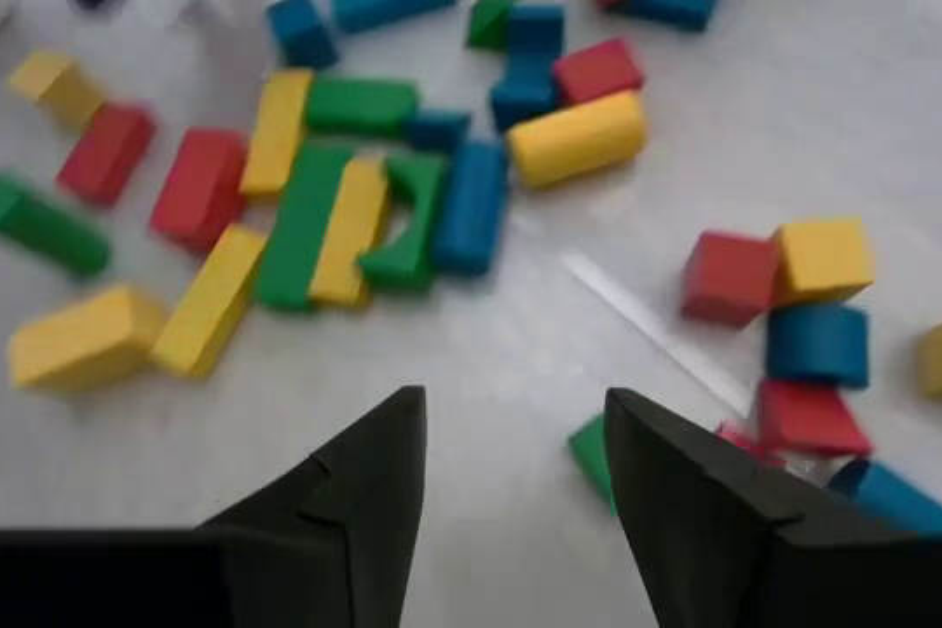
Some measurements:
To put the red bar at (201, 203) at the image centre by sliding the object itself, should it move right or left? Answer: right
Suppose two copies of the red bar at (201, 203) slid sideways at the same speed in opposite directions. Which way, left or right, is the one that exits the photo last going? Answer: right
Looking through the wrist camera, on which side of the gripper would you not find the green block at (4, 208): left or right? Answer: right
